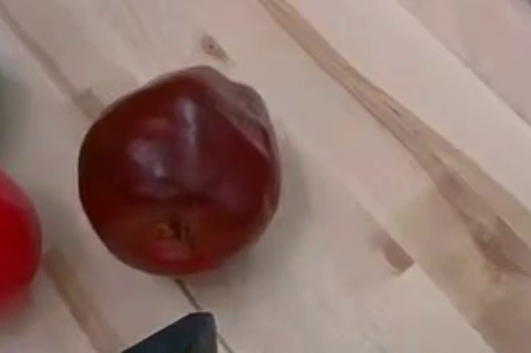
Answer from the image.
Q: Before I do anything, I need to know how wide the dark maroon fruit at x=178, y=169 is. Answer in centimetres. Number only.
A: 7.7
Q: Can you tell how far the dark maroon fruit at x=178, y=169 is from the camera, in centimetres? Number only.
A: 21.0
